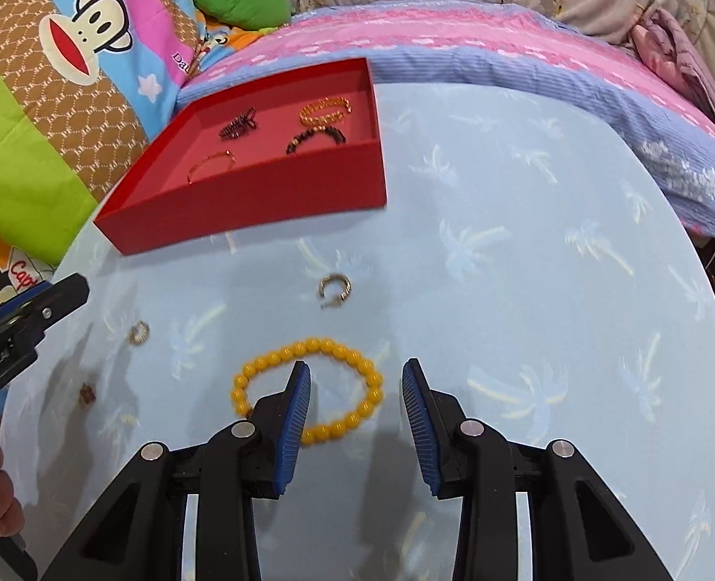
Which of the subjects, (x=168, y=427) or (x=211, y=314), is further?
(x=211, y=314)

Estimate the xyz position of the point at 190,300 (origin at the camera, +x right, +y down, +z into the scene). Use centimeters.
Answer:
(-11.0, 0.6, 18.4)

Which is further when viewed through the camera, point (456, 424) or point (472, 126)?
point (472, 126)

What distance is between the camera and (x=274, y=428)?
0.082 m

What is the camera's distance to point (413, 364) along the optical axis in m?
0.113

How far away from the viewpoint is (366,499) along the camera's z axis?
110 mm

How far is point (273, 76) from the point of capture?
308 mm

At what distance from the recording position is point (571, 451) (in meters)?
0.061

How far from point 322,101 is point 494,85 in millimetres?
240

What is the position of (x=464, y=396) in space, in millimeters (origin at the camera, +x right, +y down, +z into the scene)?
(48, 47, 128)

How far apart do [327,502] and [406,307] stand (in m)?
0.102

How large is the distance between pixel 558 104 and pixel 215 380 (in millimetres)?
451

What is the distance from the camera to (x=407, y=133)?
0.254 meters

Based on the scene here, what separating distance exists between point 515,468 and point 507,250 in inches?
5.22

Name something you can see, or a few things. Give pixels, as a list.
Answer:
- yellow bead bracelet [336, 430]

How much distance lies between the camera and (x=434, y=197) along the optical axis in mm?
200

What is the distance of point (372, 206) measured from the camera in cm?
19.9

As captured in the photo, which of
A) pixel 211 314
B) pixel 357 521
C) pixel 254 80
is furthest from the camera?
pixel 254 80
